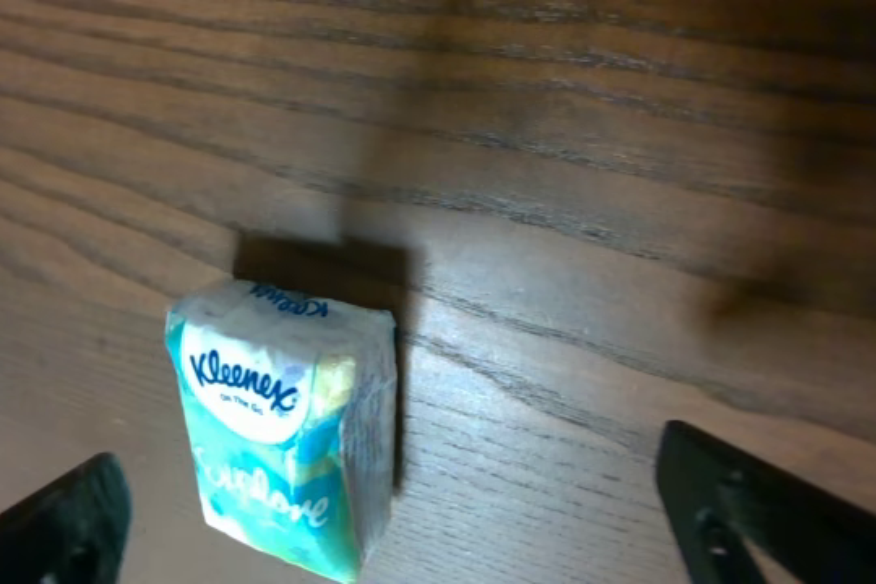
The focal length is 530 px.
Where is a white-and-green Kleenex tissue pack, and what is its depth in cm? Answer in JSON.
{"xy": [279, 354], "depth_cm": 11.2}
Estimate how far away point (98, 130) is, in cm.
14.0
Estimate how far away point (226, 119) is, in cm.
12.5
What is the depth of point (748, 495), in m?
0.071
